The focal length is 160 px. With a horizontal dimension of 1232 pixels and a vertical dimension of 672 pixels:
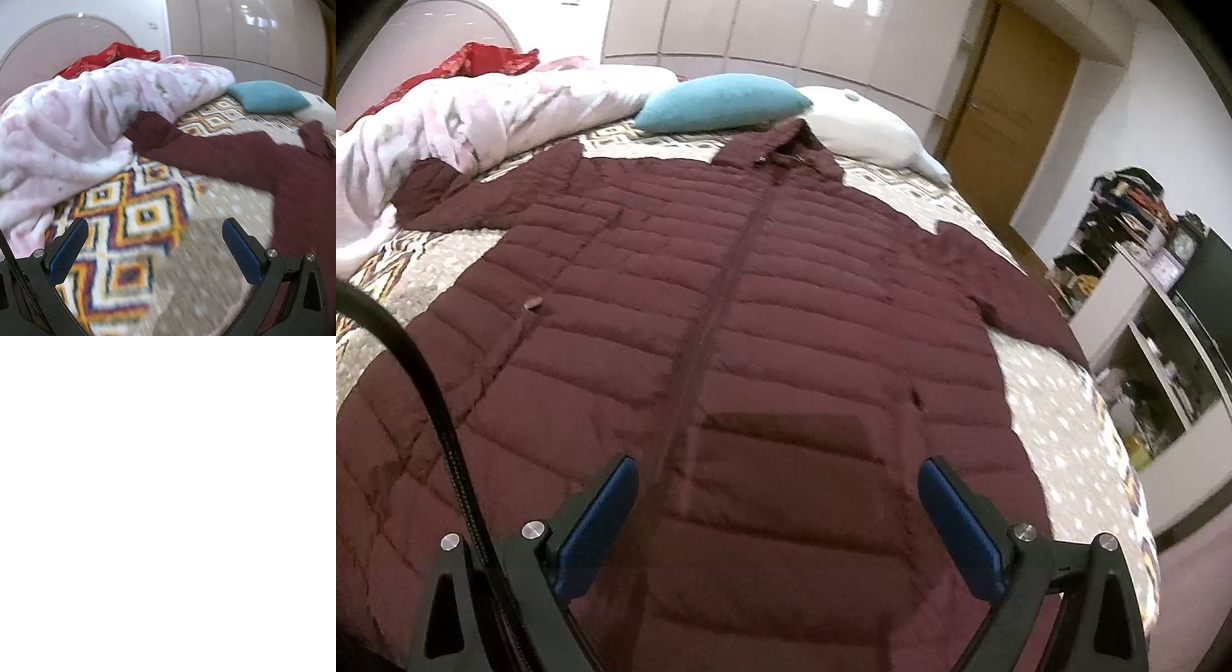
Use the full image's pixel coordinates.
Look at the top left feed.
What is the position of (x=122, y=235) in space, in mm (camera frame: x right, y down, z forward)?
(-82, 121, 261)

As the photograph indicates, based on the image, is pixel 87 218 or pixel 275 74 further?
pixel 275 74

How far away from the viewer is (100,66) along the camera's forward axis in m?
0.71

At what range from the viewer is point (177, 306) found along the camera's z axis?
0.16 meters

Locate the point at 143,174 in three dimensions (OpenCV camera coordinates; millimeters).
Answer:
(-59, 14, 378)

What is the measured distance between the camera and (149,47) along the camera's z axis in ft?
4.53

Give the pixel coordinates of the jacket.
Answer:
[312,194]

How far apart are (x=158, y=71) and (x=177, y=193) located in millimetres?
389

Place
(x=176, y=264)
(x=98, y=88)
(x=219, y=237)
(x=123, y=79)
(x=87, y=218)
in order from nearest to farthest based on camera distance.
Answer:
(x=176, y=264), (x=219, y=237), (x=87, y=218), (x=98, y=88), (x=123, y=79)

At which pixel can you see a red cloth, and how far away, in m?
(110, 57), 0.770 m

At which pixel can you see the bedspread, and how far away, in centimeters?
(131, 207), 30.8 centimeters

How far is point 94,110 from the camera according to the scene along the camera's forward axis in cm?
31.8

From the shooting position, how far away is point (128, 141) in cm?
42.6

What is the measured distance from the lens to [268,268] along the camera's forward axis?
54 mm

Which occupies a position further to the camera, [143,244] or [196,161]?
[196,161]

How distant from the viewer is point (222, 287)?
0.575 feet

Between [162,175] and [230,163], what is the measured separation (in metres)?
0.16

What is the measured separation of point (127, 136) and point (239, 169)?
0.996 feet

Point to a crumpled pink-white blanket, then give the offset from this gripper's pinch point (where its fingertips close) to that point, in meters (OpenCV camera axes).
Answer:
(59, 134), offset (-0.206, -0.108, 0.131)

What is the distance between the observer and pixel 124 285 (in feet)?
0.62

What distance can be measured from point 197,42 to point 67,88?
6.632 ft
